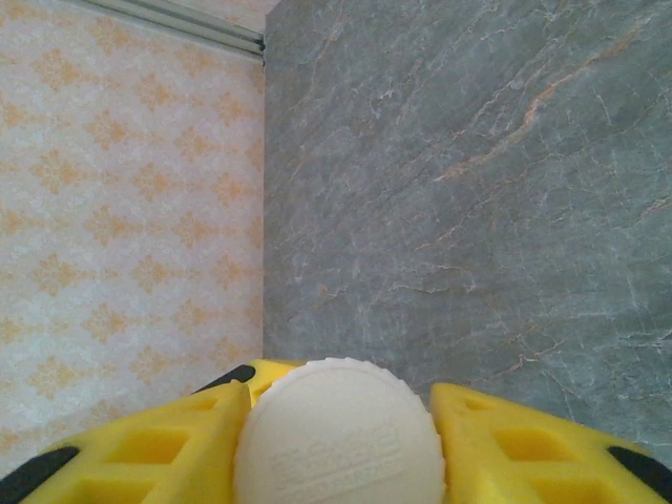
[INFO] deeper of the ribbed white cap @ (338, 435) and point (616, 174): point (616, 174)
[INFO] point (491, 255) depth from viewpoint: 32.6 cm
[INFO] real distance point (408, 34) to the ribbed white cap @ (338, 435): 41.2 cm
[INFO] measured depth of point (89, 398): 58.8 cm
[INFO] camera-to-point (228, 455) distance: 7.8 cm
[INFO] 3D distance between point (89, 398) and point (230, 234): 32.1 cm
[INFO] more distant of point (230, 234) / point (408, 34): point (230, 234)
